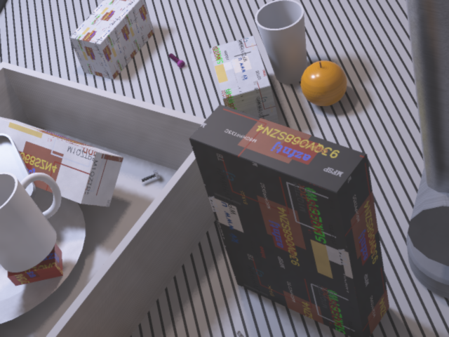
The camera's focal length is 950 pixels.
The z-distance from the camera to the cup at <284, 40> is 1.37 metres.
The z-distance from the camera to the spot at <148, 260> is 1.17 metres.
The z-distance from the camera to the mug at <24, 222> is 1.16 metres.
